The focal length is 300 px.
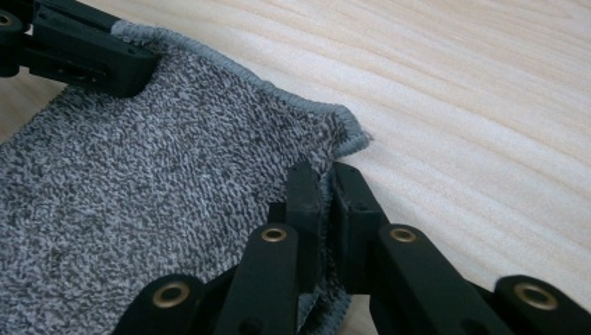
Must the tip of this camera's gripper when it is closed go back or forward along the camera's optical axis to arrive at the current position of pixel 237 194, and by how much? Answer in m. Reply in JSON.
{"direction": "back", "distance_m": 0.019}

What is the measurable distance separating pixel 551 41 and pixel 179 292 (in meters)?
0.171

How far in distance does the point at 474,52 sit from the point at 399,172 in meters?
0.067

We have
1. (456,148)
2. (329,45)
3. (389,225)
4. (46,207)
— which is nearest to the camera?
(389,225)

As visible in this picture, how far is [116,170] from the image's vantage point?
0.326 feet

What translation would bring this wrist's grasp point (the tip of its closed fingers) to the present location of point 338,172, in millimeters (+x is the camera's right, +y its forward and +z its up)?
(4, -22, 5)

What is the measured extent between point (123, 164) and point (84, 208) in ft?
0.059

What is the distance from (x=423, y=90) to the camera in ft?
0.419

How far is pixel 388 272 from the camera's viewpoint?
6.2cm

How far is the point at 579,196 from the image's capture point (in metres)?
0.107

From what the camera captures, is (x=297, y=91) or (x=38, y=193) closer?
(x=38, y=193)

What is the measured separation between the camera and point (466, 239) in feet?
0.346

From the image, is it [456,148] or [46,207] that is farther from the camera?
[456,148]

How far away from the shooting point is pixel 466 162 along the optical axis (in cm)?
11.5

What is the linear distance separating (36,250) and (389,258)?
10.3 cm

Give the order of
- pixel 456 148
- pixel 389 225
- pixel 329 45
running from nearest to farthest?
pixel 389 225 → pixel 456 148 → pixel 329 45

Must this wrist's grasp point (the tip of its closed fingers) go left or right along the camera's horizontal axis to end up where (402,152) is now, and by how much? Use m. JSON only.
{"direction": "right", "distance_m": 0.033}

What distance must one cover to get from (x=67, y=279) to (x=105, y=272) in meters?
0.011

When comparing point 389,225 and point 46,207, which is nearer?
point 389,225

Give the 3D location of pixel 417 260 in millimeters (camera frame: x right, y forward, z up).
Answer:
(25, 61, -19)

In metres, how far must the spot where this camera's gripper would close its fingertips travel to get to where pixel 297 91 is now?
0.046

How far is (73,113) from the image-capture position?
11.6 cm

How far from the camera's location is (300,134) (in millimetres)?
98

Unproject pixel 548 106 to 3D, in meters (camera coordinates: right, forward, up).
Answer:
(0.101, 0.120, 0.024)

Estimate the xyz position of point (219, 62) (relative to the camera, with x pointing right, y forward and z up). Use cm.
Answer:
(-2.9, 11.4, 4.0)

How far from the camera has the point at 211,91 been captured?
0.110 metres

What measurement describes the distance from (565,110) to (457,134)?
43 millimetres
